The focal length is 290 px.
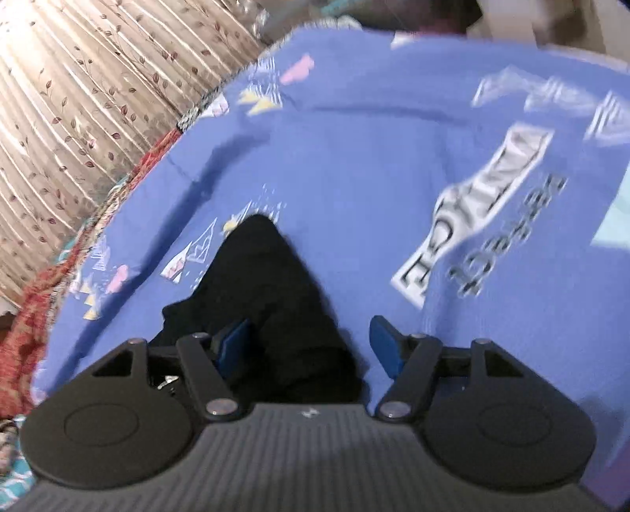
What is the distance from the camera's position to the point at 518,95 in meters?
0.187

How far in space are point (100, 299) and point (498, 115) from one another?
2.240 ft

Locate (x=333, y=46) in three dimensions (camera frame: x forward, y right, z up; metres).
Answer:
(0.449, 0.041, 0.393)

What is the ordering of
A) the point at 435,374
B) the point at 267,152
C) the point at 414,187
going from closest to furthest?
the point at 435,374, the point at 414,187, the point at 267,152

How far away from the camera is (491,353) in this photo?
7.6cm

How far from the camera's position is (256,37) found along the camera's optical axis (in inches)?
37.93

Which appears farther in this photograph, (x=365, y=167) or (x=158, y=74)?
(x=158, y=74)

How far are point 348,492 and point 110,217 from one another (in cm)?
72.0

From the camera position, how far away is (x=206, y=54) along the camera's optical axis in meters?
0.938

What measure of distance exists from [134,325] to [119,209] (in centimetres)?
28.6

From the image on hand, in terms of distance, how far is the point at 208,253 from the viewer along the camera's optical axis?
36.3 cm

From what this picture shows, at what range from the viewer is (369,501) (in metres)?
0.032

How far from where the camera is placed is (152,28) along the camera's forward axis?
0.771 m

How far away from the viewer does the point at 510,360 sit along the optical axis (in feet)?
0.226

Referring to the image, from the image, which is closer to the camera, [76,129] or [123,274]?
[123,274]

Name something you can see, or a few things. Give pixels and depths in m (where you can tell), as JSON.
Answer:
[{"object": "red patterned blanket", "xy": [28, 315]}, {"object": "pants", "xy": [264, 292]}, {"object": "sheet", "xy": [374, 166], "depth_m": 0.247}, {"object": "patterned curtain", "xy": [79, 91]}]

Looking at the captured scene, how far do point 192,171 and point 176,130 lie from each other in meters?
0.307

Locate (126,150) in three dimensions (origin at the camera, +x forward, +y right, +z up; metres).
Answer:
(1.002, -0.784, 0.441)
